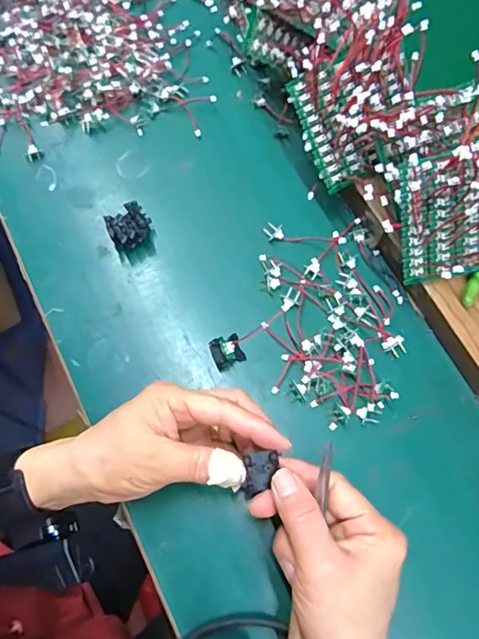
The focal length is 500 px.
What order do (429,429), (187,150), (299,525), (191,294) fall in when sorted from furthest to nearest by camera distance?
(187,150) > (191,294) > (429,429) > (299,525)

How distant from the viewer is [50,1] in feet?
1.61

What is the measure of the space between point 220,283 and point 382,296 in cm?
12.4

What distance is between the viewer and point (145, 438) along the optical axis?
28.2cm

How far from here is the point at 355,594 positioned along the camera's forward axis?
0.24m

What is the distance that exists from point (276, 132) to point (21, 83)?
0.774ft

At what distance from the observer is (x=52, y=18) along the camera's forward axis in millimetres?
482

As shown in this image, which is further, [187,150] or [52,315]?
[187,150]

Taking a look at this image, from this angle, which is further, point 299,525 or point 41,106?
point 41,106

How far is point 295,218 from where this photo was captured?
16.06 inches

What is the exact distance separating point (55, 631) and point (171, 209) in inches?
14.45

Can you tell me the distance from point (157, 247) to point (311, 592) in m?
0.28

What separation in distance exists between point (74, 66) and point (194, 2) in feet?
0.44

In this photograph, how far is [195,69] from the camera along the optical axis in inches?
18.47

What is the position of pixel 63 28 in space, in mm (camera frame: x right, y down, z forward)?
(-164, -268, 477)

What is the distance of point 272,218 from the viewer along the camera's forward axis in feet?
1.33

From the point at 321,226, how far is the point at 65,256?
208mm

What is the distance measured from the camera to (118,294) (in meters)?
0.39

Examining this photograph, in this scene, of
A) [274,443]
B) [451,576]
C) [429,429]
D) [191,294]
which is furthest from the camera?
[191,294]

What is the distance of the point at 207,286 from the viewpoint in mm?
391

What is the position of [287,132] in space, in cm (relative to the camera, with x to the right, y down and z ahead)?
(4.1, -16.0, 44.2)

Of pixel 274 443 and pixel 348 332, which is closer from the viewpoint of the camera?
pixel 274 443

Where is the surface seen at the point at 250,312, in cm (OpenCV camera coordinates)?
(0.8, -0.5, 38.2)
